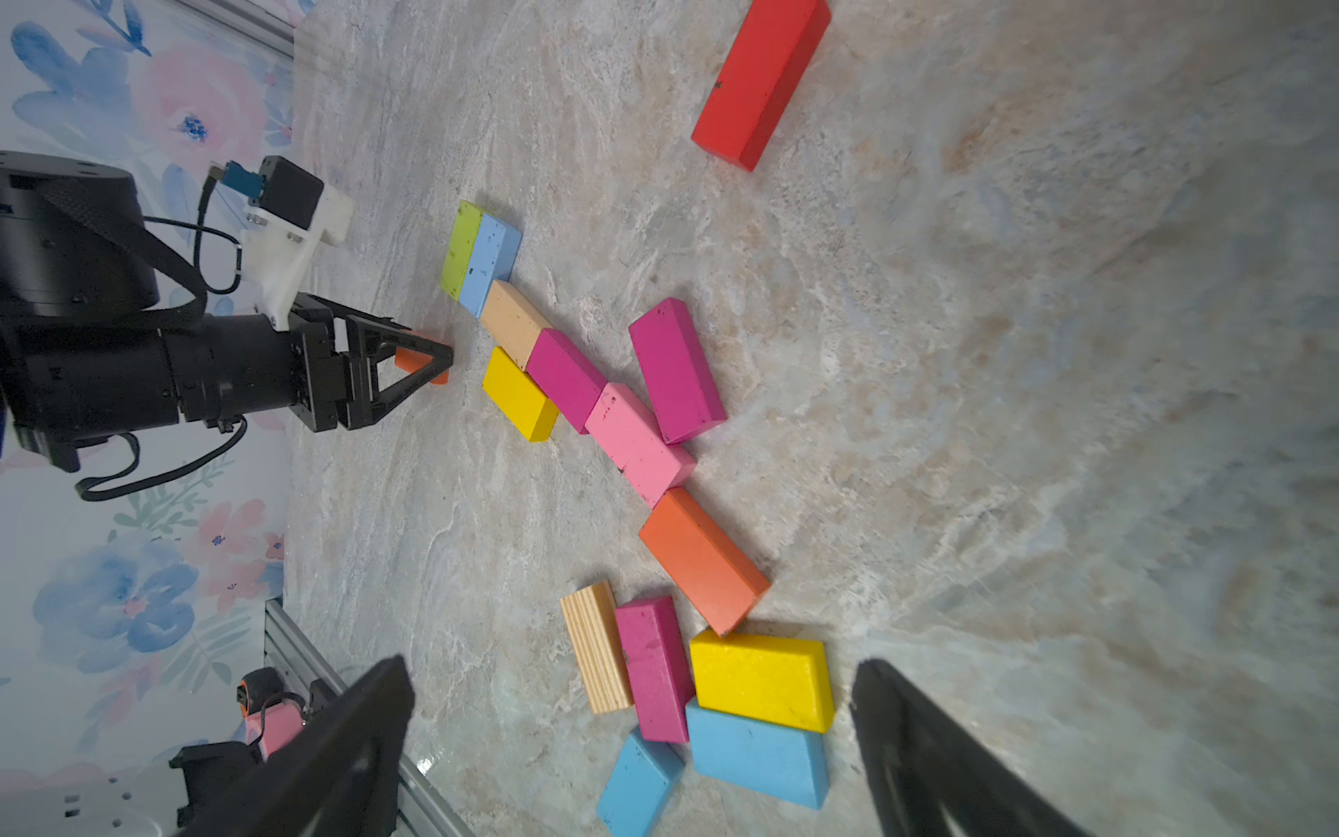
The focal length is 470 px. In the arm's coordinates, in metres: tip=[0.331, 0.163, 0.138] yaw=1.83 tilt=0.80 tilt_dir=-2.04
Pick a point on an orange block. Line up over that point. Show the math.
Orange block: pixel (690, 545)
Where the gripper would land: (828, 560)
Offset right in the picture ≈ -0.057 m
Offset up in the picture ≈ 0.001 m
Picture right, in the arm's axes = (cos(yaw), sin(yaw)) = (cos(1.83), sin(1.83)) = (-0.256, 0.967)
Picture up, in the arm's axes = (-sin(yaw), cos(yaw)) = (-0.967, -0.256)
Move = offset right · picture right + offset up · picture up = -0.057 · (-0.256, 0.967) + 0.001 · (-0.967, -0.256) = (0.014, -0.055) m
New position = tip + move = (0.331, 0.163) + (0.014, -0.055) = (0.345, 0.108) m
Distance to move = √(0.014² + (-0.055)²) = 0.057 m
Lined up already (within 0.02 m)? 0.057 ≥ 0.02, so no
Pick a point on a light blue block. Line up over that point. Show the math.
Light blue block: pixel (764, 757)
Where the gripper would land: (828, 560)
Offset right in the picture ≈ -0.023 m
Offset up in the picture ≈ -0.078 m
Picture right, in the arm's axes = (cos(yaw), sin(yaw)) = (cos(1.83), sin(1.83)) = (-0.256, 0.967)
Picture up, in the arm's axes = (-sin(yaw), cos(yaw)) = (-0.967, -0.256)
Move = offset right · picture right + offset up · picture up = -0.023 · (-0.256, 0.967) + (-0.078) · (-0.967, -0.256) = (0.081, -0.002) m
New position = tip + move = (0.331, 0.163) + (0.081, -0.002) = (0.412, 0.161) m
Distance to move = √(0.081² + (-0.002)²) = 0.081 m
Lined up already (within 0.02 m)? 0.081 ≥ 0.02, so no
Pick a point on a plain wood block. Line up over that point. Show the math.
Plain wood block: pixel (588, 608)
Where the gripper would land: (828, 560)
Offset right in the picture ≈ -0.126 m
Offset up in the picture ≈ -0.042 m
Picture right, in the arm's axes = (cos(yaw), sin(yaw)) = (cos(1.83), sin(1.83)) = (-0.256, 0.967)
Picture up, in the arm's axes = (-sin(yaw), cos(yaw)) = (-0.967, -0.256)
Move = offset right · picture right + offset up · picture up = -0.126 · (-0.256, 0.967) + (-0.042) · (-0.967, -0.256) = (0.073, -0.111) m
New position = tip + move = (0.331, 0.163) + (0.073, -0.111) = (0.404, 0.052) m
Distance to move = √(0.073² + (-0.111)²) = 0.133 m
Lined up already (within 0.02 m)? 0.133 ≥ 0.02, so no
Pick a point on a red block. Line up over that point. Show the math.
Red block: pixel (792, 42)
Where the gripper would land: (828, 560)
Offset right in the picture ≈ -0.006 m
Offset up in the picture ≈ 0.195 m
Picture right, in the arm's axes = (cos(yaw), sin(yaw)) = (cos(1.83), sin(1.83)) = (-0.256, 0.967)
Picture up, in the arm's axes = (-sin(yaw), cos(yaw)) = (-0.967, -0.256)
Move = offset right · picture right + offset up · picture up = -0.006 · (-0.256, 0.967) + 0.195 · (-0.967, -0.256) = (-0.187, -0.056) m
New position = tip + move = (0.331, 0.163) + (-0.187, -0.056) = (0.144, 0.107) m
Distance to move = √((-0.187)² + (-0.056)²) = 0.195 m
Lined up already (within 0.02 m)? 0.195 ≥ 0.02, so no
